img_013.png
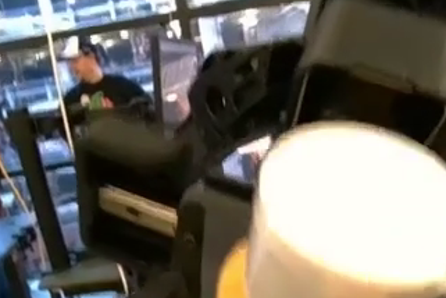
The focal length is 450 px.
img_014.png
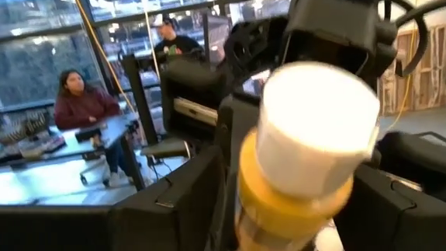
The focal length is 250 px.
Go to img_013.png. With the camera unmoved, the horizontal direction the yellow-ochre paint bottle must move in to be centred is left.
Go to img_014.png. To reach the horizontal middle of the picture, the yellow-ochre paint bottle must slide left.
